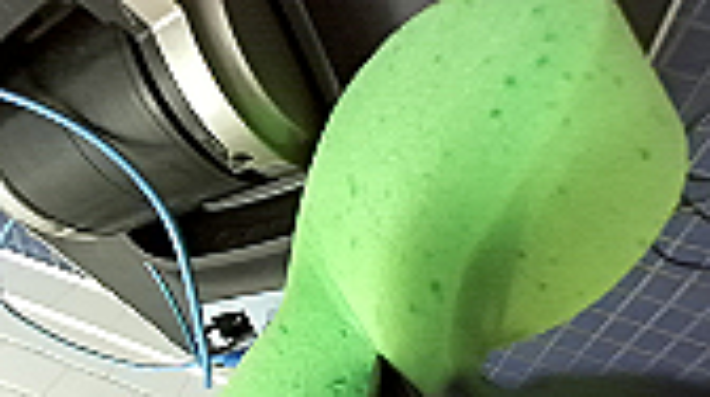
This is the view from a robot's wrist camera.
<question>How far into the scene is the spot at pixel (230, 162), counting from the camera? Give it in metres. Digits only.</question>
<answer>0.163</answer>
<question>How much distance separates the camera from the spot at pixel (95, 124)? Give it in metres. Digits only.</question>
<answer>0.160</answer>
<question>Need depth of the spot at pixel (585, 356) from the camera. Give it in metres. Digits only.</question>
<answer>0.658</answer>
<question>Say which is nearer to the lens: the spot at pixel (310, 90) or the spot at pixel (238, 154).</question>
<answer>spot at pixel (238, 154)</answer>
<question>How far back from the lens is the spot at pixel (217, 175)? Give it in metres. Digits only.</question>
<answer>0.171</answer>
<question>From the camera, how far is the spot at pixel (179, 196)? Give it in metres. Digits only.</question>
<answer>0.185</answer>
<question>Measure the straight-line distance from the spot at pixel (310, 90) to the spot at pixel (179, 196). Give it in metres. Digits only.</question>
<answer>0.085</answer>
